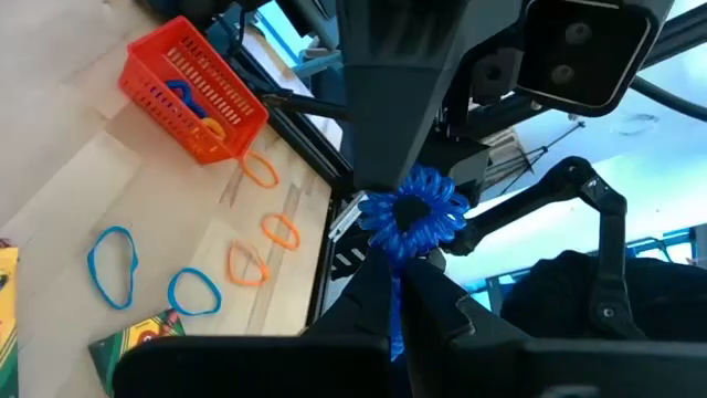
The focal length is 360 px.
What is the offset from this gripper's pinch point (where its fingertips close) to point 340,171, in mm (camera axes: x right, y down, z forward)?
(-41, -77, 571)

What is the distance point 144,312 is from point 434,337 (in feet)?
1.116

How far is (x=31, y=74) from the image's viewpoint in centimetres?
31.5

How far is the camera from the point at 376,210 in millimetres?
104

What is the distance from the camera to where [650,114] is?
2323 mm

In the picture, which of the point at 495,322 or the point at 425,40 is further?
the point at 425,40

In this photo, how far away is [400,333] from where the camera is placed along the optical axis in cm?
9.2

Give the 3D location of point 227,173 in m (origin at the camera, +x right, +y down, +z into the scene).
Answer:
(-0.170, -0.038, 0.468)

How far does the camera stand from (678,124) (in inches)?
90.34

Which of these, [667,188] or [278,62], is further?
[667,188]

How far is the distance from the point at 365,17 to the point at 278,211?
0.449m

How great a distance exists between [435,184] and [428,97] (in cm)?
2.7

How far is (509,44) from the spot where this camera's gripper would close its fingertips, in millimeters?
111

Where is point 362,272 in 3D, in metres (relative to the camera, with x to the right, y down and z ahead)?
(0.001, 0.017, 0.087)

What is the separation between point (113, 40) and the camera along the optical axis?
0.394 m

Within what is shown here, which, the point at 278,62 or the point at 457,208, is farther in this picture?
the point at 278,62

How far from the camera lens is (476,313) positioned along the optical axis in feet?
0.219

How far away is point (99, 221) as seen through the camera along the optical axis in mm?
319

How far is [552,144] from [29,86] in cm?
323.2

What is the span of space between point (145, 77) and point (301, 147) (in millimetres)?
284

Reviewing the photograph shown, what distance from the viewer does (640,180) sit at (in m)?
2.528

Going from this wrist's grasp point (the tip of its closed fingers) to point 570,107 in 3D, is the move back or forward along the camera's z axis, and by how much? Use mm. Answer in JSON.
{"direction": "forward", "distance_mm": 52}

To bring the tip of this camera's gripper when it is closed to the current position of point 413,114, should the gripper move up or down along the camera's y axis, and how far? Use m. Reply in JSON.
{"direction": "up", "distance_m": 0.041}

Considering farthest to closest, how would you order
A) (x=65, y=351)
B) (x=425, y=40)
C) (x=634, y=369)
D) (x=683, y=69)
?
(x=683, y=69) > (x=65, y=351) > (x=425, y=40) > (x=634, y=369)

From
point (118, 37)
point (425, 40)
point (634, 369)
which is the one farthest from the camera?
point (118, 37)

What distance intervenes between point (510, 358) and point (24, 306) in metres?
0.344

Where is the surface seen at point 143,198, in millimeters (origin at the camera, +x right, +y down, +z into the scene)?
(-218, -4, 362)
